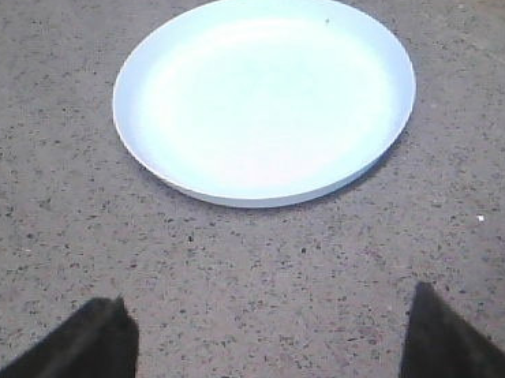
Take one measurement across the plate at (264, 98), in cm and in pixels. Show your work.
Real span ~ 18.0 cm
Edges: (113, 100), (412, 100)
Span in the image = 412 - 113 = 299 px
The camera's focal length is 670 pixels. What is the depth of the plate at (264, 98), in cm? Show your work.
Depth = focal length * real span / span in the image = 670 * 18.0 / 299 = 40.3 cm
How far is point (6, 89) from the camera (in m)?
0.450
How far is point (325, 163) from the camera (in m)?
0.381
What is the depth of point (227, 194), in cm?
36.2
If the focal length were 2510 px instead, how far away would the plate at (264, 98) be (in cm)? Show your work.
Depth = focal length * real span / span in the image = 2510 * 18.0 / 299 = 151.1 cm
